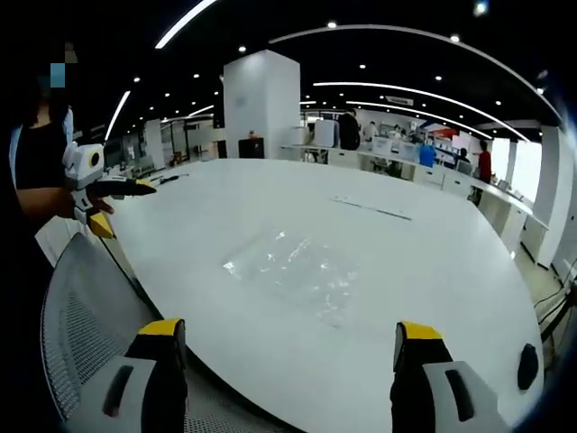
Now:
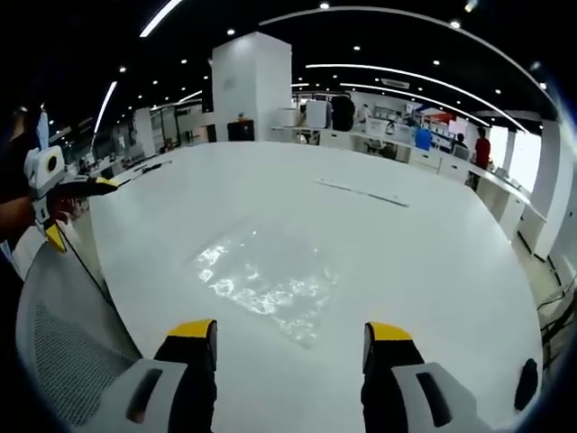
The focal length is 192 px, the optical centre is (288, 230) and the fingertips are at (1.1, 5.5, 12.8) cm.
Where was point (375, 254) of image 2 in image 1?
[386, 259]
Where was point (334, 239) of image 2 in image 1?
[350, 247]
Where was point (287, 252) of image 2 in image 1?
[309, 256]
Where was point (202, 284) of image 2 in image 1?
[236, 282]
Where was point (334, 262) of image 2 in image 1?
[351, 264]
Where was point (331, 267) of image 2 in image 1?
[349, 269]
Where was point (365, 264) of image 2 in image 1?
[378, 267]
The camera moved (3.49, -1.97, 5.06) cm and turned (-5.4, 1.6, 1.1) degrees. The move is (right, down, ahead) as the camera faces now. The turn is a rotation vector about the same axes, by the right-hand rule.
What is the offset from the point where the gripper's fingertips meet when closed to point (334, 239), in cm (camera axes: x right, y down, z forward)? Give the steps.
In image 1: (350, 247)
Lens distortion: small
Corrected for the turn = (350, 247) rotated by (5.4, -1.6, -1.1) degrees = (344, 228)
Parallax in y = 228 - 239 = -11 px
Pixels from centre = 228 - 230 = -2 px
Depth = (focal length · move down - pixels from centre · move ahead) / parallax = (192 · (-1.97) - (-2) · 5.06) / (-11) = (-378.24 - (-10.12)) / (-11) = -368.12 / (-11) = 33.5 cm
Right of the camera = (x - centre x) · depth / focal length = (334 - 288) · 33.5 / 192 = 8.0 cm
Down from the camera = (y - centre y) · depth / focal length = (239 - 230) · 33.5 / 192 = 1.6 cm
Offset = (right, down, depth) - fingertips = (8.0, 1.6, 33.5) - (1.1, 5.5, 12.8) = (6.9, -3.9, 20.7) cm
Between the fingers? no
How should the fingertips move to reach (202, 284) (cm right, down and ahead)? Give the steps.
In image 1: (236, 282)
Lens distortion: too large to triangulate
Depth ≈ 25.5 cm
Right of the camera ≈ -12.8 cm
Down from the camera ≈ 8.1 cm
Offset = (right, down, depth) - fingertips = (-12.8, 8.1, 25.5) - (1.1, 5.5, 12.8) = (-13.9, 2.6, 12.7) cm
Between the fingers? no
